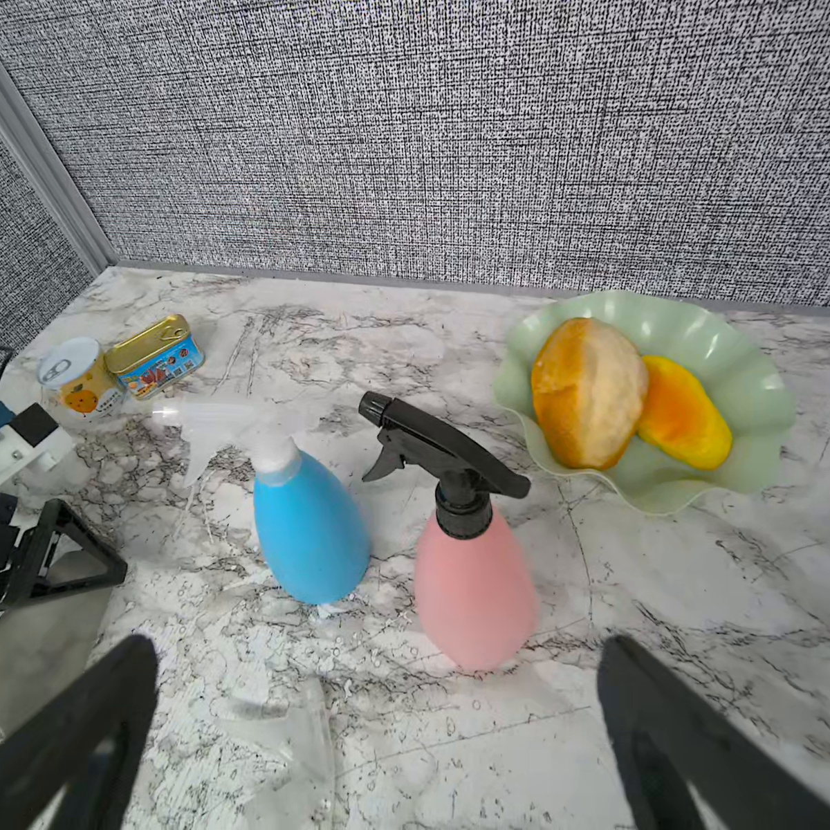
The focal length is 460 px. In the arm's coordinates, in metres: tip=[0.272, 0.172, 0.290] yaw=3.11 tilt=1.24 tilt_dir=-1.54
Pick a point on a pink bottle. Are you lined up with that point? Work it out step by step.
Pink bottle: at (478, 606)
Going straight down, the gripper lands at: (455, 818)
Gap right in the image ≈ 0.027 m
Gap up in the image ≈ 0.086 m
Image right, in the arm's axes = (cos(yaw), sin(yaw)) = (cos(3.11), sin(3.11)) = (-1.000, 0.032)
Image up, in the arm's axes = (-sin(yaw), cos(yaw)) = (-0.032, -1.000)
Move = gap right * image right + gap up * image up = 0.027 * (-1.000, 0.032) + 0.086 * (-0.032, -1.000) = (-0.030, -0.085) m
Goal = tip + move = (0.272, 0.172) + (-0.030, -0.085) = (0.242, 0.087) m
Distance to move = sqrt((-0.030)^2 + (-0.085)^2) = 0.090 m
Lined up (within 0.02 m)? 0.090 >= 0.02, so no
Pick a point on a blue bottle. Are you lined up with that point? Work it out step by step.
Blue bottle: at (308, 517)
Going straight down, the gripper lands at: (455, 818)
Gap right in the image ≈ -0.081 m
Gap up in the image ≈ 0.140 m
Image right, in the arm's axes = (cos(yaw), sin(yaw)) = (cos(3.11), sin(3.11)) = (-1.000, 0.032)
Image up, in the arm's axes = (-sin(yaw), cos(yaw)) = (-0.032, -1.000)
Move = gap right * image right + gap up * image up = -0.081 * (-1.000, 0.032) + 0.140 * (-0.032, -1.000) = (0.077, -0.143) m
Goal = tip + move = (0.272, 0.172) + (0.077, -0.143) = (0.349, 0.029) m
Distance to move = sqrt(0.077^2 + (-0.143)^2) = 0.162 m
Lined up (within 0.02 m)? 0.162 >= 0.02, so no
